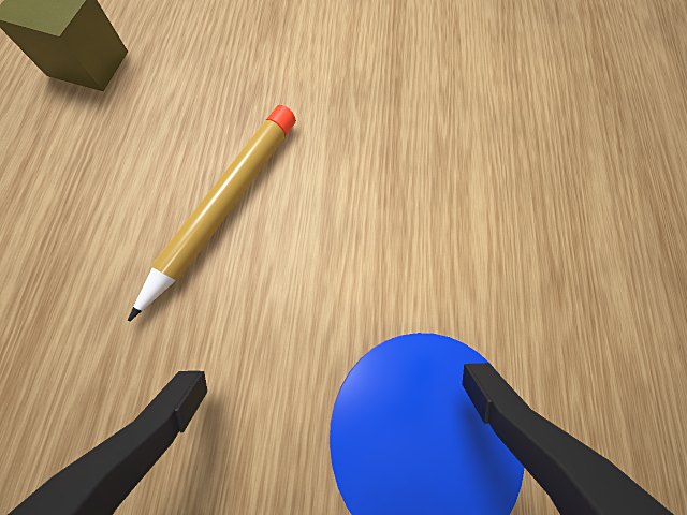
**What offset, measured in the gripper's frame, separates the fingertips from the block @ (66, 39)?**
The move is 5.2 inches to the left, 5.6 inches up and 2.7 inches forward.

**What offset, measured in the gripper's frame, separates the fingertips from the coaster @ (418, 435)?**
The move is 1.5 inches to the right, 1.4 inches down and 0.2 inches forward.

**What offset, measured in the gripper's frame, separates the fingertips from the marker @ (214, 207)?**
The move is 2.4 inches to the left, 2.5 inches up and 1.8 inches forward.

